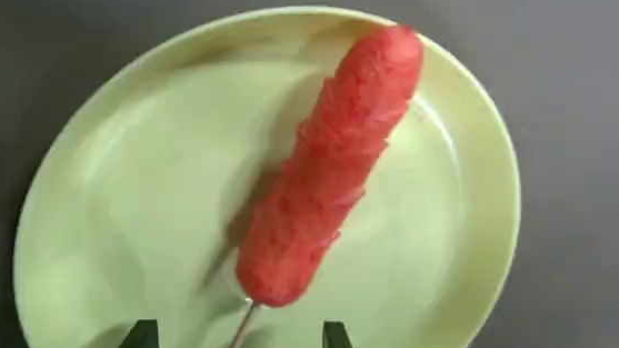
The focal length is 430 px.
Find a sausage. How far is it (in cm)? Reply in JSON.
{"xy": [337, 165], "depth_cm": 12.1}
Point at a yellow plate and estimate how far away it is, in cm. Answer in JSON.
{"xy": [130, 237], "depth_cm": 14.5}
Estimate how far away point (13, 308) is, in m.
0.154
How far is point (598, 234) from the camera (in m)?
0.211
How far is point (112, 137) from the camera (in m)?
0.131
